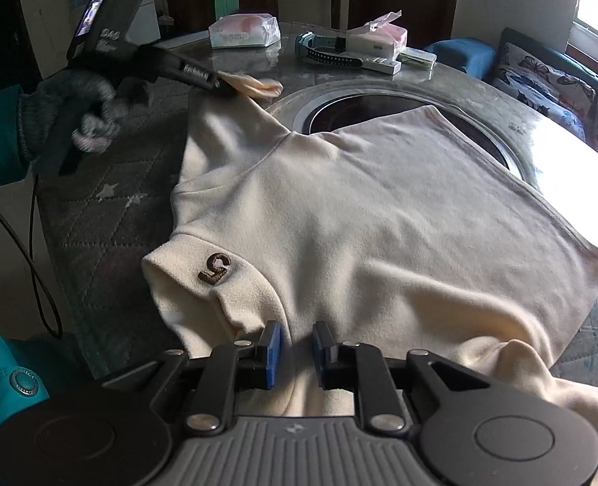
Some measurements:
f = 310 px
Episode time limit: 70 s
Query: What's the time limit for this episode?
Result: 70 s
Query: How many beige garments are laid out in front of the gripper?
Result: Just one
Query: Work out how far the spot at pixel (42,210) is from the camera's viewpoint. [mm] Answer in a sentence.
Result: The depth of the spot at pixel (42,210) is 252 mm.
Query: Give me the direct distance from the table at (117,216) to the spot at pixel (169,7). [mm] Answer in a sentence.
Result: The direct distance between the table at (117,216) and the spot at pixel (169,7) works out to 4743 mm.
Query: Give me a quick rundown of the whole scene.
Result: A beige high-necked top is spread out on a table with a dark quilted cover and a shiny surface behind it. A gloved hand at the left holds another black gripper at the garment's edge, and this camera's own gripper jaws are at the bottom. Tissue packs and a few small items sit at the back, with a blue seat and a patterned cushion beyond.
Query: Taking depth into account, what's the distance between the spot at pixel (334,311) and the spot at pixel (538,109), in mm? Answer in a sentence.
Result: From the spot at pixel (334,311) to the spot at pixel (538,109) it is 1699 mm.
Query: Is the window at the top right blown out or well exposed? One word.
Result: Overexposed
